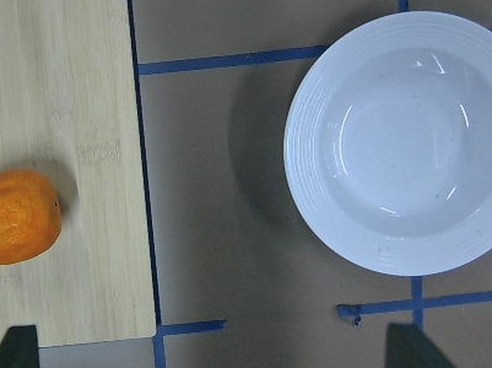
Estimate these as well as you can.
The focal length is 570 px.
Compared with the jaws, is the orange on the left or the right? Easy: left.
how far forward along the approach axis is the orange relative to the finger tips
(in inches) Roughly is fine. 11 inches from the fingertips.
